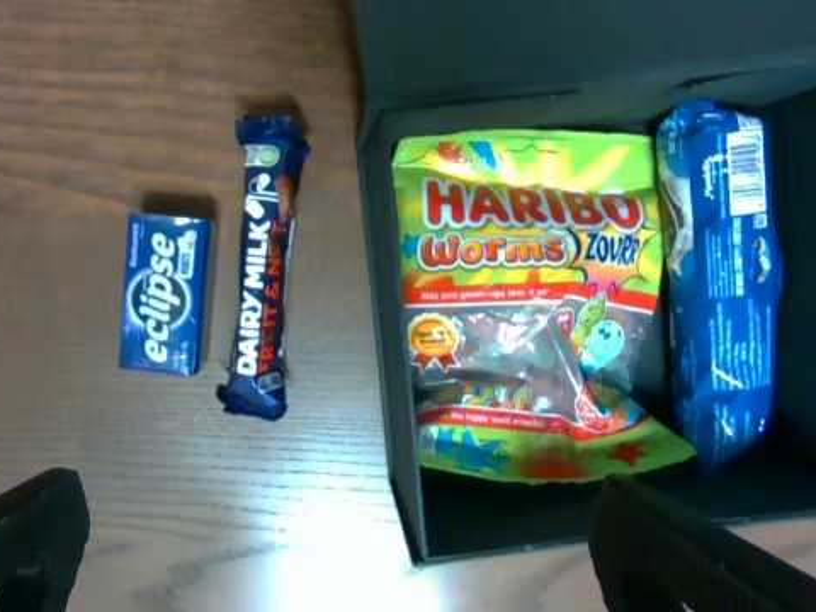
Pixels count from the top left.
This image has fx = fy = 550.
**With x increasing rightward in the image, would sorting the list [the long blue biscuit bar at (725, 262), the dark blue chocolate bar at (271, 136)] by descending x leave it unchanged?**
yes

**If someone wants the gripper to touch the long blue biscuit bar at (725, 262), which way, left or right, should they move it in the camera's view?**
right

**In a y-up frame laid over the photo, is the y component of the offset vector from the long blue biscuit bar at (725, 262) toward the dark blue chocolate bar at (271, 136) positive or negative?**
positive

